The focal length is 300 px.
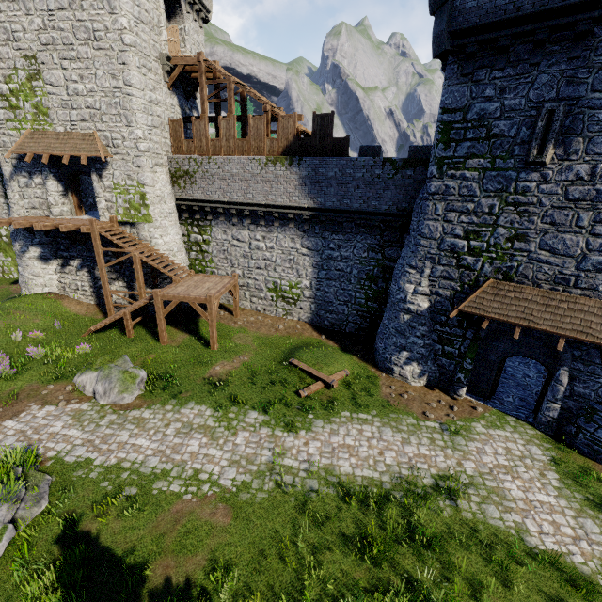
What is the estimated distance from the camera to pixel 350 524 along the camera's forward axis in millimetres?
8742

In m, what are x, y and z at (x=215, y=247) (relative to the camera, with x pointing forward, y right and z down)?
(20.98, -5.93, -3.71)

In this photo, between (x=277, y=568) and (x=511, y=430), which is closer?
(x=277, y=568)

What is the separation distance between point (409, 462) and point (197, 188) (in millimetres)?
18890

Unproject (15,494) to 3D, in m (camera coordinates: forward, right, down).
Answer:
(8.02, -7.60, 5.15)

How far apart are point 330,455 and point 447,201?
11.1 meters

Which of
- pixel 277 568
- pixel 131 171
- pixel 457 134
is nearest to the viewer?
pixel 277 568

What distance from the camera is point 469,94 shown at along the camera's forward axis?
36.7 feet

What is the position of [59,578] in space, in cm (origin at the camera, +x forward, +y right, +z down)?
(716, -574, 659)

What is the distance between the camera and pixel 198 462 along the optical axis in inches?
412

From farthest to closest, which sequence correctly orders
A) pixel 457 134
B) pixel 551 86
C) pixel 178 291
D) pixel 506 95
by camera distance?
pixel 178 291 → pixel 457 134 → pixel 506 95 → pixel 551 86

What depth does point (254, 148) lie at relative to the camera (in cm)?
1777

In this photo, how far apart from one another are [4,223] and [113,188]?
6.80 m

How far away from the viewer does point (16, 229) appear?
19688 mm

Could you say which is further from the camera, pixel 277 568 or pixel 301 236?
pixel 301 236

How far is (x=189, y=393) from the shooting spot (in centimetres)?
1359

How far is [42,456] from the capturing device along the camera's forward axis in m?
10.4

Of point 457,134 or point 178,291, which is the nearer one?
point 457,134

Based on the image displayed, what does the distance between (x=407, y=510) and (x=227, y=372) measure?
9.70 meters

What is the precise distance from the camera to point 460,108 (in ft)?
37.7

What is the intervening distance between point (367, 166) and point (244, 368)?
12104mm

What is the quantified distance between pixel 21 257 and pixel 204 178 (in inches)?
538

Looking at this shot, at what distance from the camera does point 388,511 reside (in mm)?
9141
